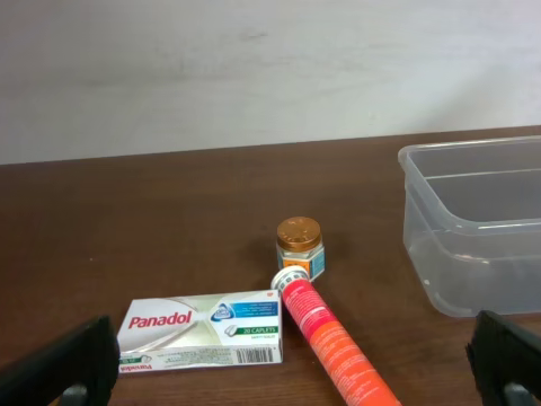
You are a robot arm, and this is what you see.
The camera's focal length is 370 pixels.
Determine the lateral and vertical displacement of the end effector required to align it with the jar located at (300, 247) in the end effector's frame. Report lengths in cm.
0.4 centimeters to the right; 10.0 centimeters down
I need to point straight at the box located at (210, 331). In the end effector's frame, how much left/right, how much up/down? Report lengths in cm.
6.2 centimeters to the left; 12.7 centimeters down
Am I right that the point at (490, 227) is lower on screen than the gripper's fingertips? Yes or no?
no
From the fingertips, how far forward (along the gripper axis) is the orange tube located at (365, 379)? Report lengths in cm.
about 8.4 centimeters
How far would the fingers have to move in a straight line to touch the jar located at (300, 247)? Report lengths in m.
about 0.221 meters
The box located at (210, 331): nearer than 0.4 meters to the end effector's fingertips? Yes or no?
yes
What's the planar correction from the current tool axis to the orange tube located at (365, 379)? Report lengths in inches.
1.7 inches to the right; 4.9 inches down
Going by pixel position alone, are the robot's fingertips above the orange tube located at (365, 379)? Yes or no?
yes
